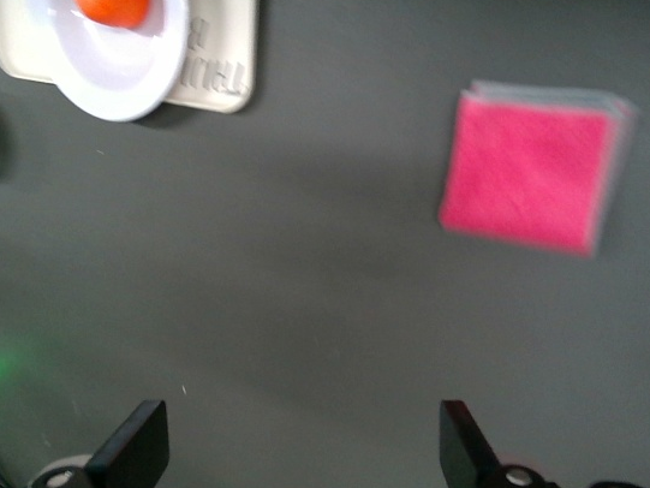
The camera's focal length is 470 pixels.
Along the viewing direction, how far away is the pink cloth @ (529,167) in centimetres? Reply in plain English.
36 cm, roughly.
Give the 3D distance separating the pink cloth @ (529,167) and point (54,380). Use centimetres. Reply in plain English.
Roughly 78 cm in a straight line.
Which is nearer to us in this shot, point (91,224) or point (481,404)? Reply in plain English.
That would be point (481,404).
